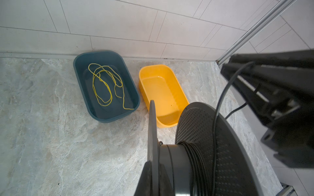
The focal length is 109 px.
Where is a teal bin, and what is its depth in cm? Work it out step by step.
Location: (77, 71)
Opposite edges: (96, 51), (119, 119)
Size in pixels = √((119 - 96)² + (119 - 51)²) = 72 px
Physical size ≈ 25.0 cm
Depth = focal length × physical size / size in pixels = 109 × 25.0 / 72 = 37.8 cm
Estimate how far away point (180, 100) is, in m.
0.469
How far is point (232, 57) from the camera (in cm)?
13.1
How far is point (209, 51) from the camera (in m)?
0.680
